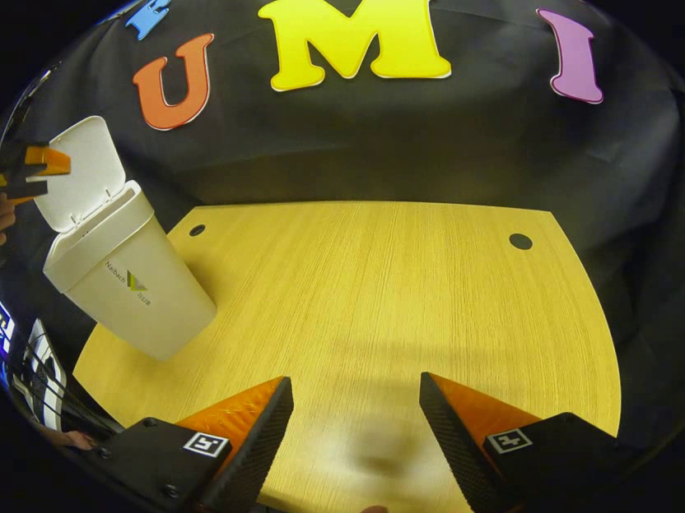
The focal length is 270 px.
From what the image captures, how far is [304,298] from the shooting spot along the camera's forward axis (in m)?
0.439

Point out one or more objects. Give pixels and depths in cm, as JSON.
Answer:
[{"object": "wooden table", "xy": [372, 304], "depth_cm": 41.2}]

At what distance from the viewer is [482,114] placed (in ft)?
1.264

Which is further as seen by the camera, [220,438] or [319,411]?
[319,411]

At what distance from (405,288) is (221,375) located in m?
0.343

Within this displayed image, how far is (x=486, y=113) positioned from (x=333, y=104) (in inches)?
11.79

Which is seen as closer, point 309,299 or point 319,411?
point 319,411

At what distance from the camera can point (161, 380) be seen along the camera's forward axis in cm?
33.4

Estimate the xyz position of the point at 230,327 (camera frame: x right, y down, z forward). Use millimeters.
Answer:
(-195, 137, 411)

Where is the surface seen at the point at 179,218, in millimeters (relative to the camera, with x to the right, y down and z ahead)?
(-531, -143, 732)

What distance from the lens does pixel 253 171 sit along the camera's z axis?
0.606 metres

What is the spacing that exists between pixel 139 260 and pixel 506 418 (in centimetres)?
40.4

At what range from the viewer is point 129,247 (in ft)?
0.844

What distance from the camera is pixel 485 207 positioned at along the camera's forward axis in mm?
564

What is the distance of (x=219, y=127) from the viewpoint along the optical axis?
51.6cm

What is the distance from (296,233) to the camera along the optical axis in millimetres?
578

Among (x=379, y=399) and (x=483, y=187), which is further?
(x=483, y=187)

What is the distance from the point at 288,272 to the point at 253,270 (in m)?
0.077
